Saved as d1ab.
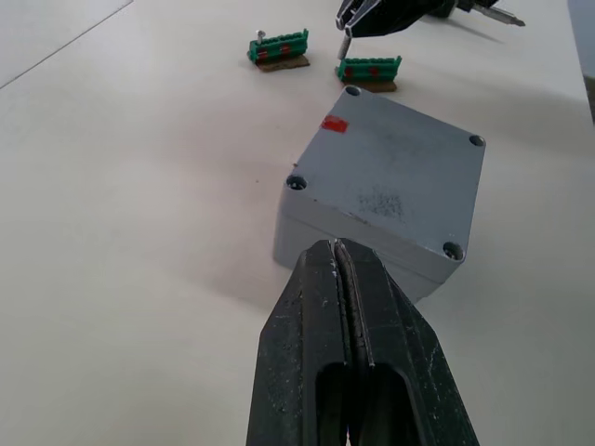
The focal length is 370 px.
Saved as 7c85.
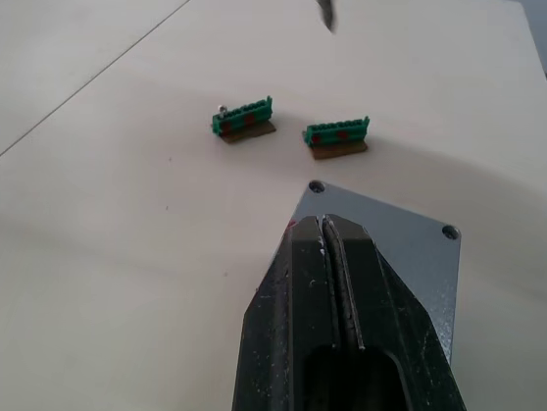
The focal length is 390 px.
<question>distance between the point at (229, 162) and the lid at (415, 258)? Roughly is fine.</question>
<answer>The straight-line distance between the point at (229, 162) and the lid at (415, 258) is 6 inches.</answer>
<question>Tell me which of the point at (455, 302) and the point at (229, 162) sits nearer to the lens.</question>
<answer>Depth-wise, of the point at (455, 302) and the point at (229, 162), the nearer is the point at (455, 302).</answer>
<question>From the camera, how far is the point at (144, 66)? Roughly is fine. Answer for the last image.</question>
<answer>The depth at the point at (144, 66) is 12 inches.</answer>
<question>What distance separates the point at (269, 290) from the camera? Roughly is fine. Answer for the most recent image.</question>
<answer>The picture puts the point at (269, 290) at a depth of 3 inches.</answer>
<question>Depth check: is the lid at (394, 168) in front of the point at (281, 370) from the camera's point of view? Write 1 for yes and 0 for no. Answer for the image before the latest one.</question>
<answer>0</answer>
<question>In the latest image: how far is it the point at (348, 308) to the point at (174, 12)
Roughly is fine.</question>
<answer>The actual distance between the point at (348, 308) and the point at (174, 12) is close to 15 inches.</answer>
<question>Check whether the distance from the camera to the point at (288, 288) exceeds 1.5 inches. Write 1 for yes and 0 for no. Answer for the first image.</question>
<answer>1</answer>
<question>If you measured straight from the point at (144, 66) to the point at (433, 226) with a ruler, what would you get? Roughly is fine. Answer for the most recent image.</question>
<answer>distance from the point at (144, 66) to the point at (433, 226) is roughly 10 inches</answer>
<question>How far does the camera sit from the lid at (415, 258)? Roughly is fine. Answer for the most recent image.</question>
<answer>The lid at (415, 258) has a depth from the camera of 6 inches.</answer>
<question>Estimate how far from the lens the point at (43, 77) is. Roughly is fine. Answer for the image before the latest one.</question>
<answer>The point at (43, 77) has a depth from the camera of 8 inches.</answer>
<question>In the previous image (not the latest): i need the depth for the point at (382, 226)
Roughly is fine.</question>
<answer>The distance from the camera to the point at (382, 226) is 5 inches.</answer>
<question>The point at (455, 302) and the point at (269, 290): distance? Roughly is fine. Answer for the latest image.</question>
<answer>A straight line from the point at (455, 302) to the point at (269, 290) would be 4 inches long.</answer>
